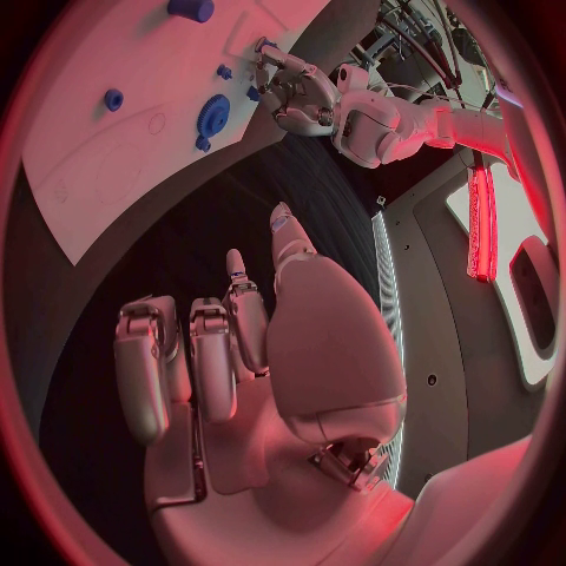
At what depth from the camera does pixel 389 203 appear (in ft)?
7.53

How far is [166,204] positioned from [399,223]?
8.627 feet

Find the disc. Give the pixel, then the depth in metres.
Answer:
(214, 114), 0.171 metres

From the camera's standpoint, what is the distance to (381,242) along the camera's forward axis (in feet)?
6.56

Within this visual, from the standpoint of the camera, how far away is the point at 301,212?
1.13 meters

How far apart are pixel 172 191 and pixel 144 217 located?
0.07 meters

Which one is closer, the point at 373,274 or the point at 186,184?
the point at 186,184

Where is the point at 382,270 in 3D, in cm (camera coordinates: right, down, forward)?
(127.0, -12.7, 170.3)

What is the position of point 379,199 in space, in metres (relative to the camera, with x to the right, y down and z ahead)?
(1.759, -1.177, 2.321)

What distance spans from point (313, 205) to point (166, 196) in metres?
1.23

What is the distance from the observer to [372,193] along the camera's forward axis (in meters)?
2.33

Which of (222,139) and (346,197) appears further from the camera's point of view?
(346,197)

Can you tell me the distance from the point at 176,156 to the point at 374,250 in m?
2.41

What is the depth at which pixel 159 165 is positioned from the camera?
0.533 feet

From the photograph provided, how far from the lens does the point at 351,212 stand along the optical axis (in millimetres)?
1894

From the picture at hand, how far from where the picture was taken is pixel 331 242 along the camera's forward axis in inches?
51.16

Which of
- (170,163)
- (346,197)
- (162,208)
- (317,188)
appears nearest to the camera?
(170,163)

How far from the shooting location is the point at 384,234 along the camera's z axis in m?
2.02
